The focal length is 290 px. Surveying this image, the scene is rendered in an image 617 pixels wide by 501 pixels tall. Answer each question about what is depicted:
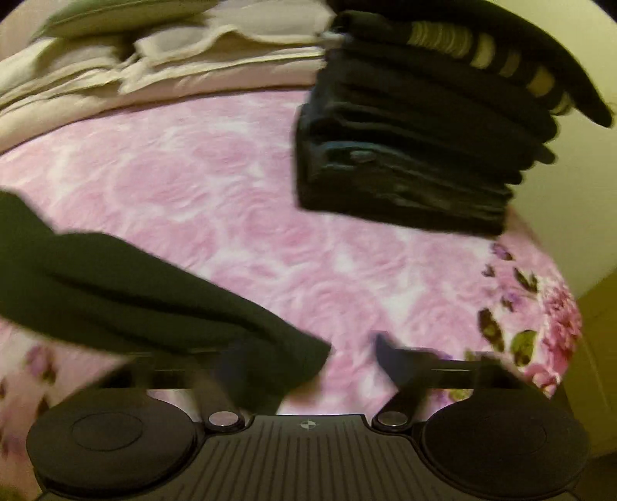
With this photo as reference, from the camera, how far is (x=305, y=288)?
0.868 ft

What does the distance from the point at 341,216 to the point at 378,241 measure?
0.053 meters

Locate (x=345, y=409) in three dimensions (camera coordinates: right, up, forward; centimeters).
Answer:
(2.8, -11.1, 20.7)

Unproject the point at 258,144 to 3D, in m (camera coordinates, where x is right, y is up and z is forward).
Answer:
(-0.074, 0.175, 0.378)

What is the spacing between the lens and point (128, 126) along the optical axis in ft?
1.144

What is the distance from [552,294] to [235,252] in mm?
505

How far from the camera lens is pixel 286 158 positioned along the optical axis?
37.0 centimetres

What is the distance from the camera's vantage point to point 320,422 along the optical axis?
5.9cm

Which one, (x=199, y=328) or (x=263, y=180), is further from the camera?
(x=263, y=180)

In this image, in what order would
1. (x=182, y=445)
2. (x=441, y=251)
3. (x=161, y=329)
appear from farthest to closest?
(x=441, y=251) > (x=161, y=329) > (x=182, y=445)

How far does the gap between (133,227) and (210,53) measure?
31.2 cm

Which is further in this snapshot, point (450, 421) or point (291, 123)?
point (291, 123)

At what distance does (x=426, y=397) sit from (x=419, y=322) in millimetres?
222

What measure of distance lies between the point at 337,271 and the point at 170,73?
1.310 ft

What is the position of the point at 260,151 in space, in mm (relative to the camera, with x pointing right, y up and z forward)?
(-69, 160, 369)

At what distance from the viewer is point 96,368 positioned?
0.537ft

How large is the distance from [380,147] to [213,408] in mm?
317

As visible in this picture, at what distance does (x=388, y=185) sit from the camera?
321mm

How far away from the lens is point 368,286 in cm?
28.3

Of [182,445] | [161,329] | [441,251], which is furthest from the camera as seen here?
[441,251]

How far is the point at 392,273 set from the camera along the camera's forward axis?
0.986 ft

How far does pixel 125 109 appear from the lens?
37.1cm

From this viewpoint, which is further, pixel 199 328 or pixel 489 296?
pixel 489 296
